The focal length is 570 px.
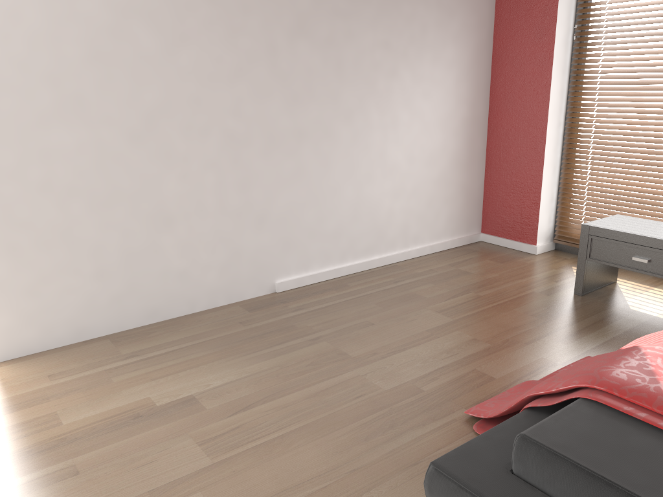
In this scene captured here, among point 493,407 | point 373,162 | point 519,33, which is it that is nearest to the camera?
point 493,407

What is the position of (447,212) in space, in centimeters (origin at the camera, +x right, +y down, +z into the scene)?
(86, -27, 425)

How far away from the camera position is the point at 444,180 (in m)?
4.15

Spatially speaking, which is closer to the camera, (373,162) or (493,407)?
(493,407)

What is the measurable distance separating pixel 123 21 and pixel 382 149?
174cm

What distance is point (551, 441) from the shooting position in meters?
1.48

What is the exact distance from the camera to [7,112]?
242 cm

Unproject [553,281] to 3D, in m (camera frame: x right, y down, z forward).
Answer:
(1.39, 0.20, 3.60)

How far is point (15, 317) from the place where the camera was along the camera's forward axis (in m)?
2.61

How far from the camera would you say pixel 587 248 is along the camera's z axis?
325 cm

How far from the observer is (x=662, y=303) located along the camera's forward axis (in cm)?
321

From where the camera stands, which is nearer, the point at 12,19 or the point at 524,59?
the point at 12,19

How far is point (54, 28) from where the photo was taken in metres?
2.46

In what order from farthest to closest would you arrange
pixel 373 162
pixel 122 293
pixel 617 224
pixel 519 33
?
1. pixel 519 33
2. pixel 373 162
3. pixel 617 224
4. pixel 122 293

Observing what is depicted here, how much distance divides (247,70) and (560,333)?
2097mm

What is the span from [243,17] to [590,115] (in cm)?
238

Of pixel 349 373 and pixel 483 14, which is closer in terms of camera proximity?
pixel 349 373

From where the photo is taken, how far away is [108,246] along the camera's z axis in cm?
280

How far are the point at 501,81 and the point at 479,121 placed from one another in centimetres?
31

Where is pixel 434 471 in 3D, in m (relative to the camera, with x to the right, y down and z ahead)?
(0.28, 0.61, 1.58)

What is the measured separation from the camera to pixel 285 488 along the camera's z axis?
177 cm

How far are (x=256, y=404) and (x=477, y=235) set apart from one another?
2751mm

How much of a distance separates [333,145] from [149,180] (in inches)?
45.1
